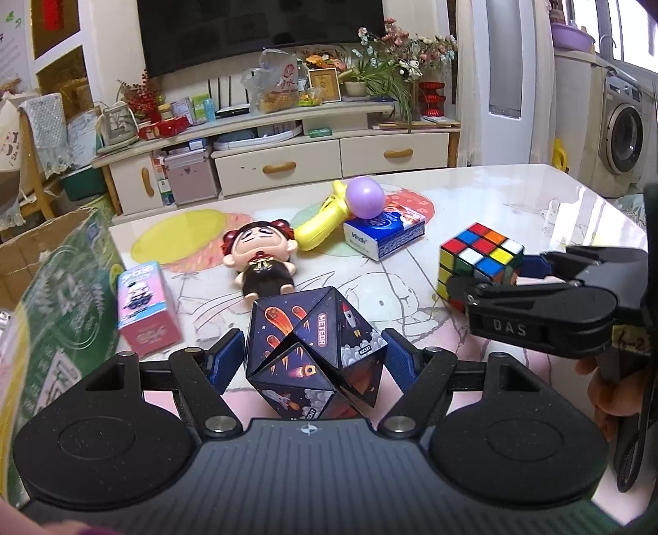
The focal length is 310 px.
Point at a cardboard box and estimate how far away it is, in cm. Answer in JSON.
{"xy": [380, 236], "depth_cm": 27.0}
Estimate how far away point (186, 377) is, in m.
0.079
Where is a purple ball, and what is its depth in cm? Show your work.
Position in the image: (364, 196)
Endpoints: (365, 176), (365, 218)
Apparent size = 218 − 176 = 42 px
True size ≈ 4.1 cm
Distance from the camera = focal length × true size / apparent size = 310 × 4.1 / 42 = 30.3 cm
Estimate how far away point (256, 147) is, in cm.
110.6
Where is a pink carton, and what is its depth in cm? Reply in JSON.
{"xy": [147, 309], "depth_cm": 19.6}
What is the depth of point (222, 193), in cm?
118.9
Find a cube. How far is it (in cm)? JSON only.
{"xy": [313, 352], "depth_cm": 11.9}
